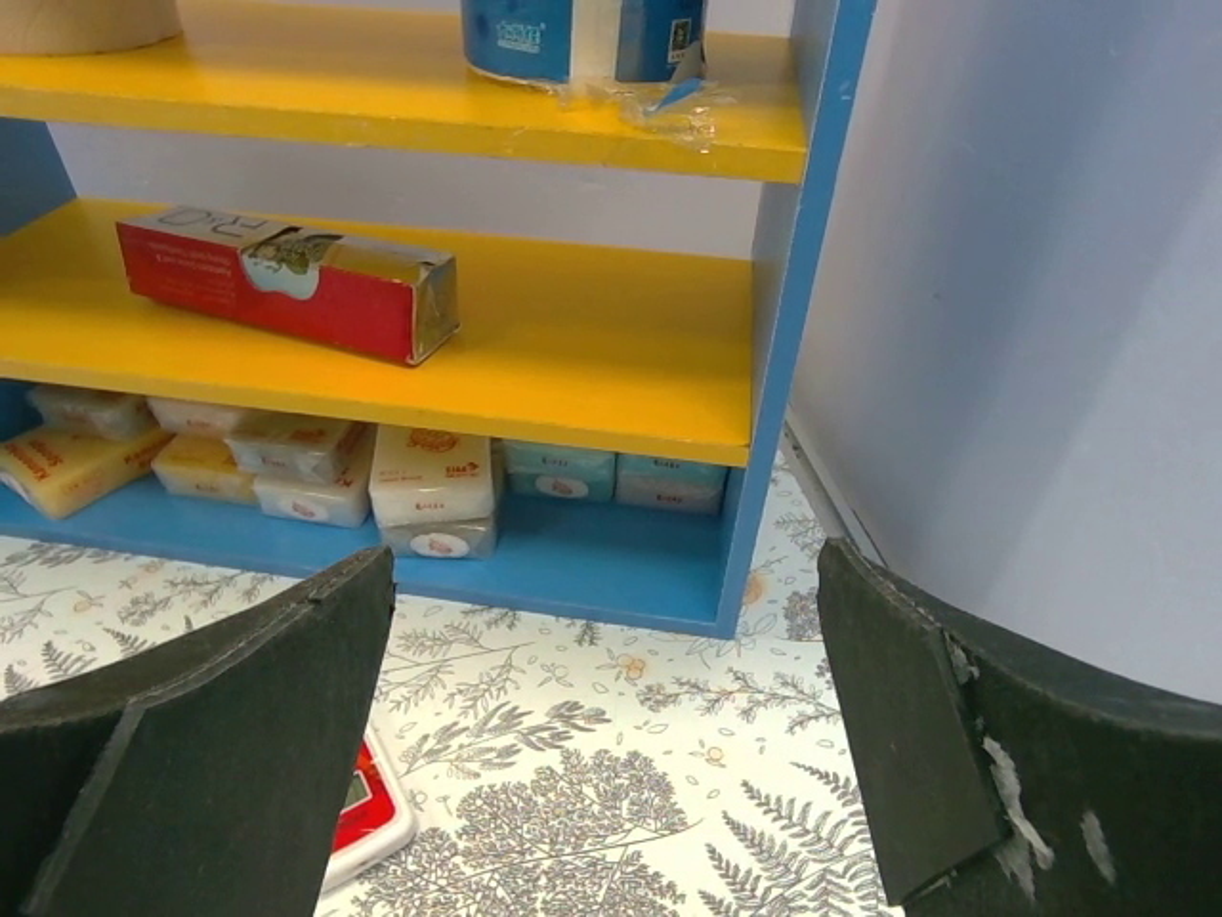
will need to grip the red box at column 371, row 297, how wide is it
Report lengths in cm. 5.6 cm
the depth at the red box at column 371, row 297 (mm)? 369 mm
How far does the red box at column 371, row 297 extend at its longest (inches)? 7.5 in
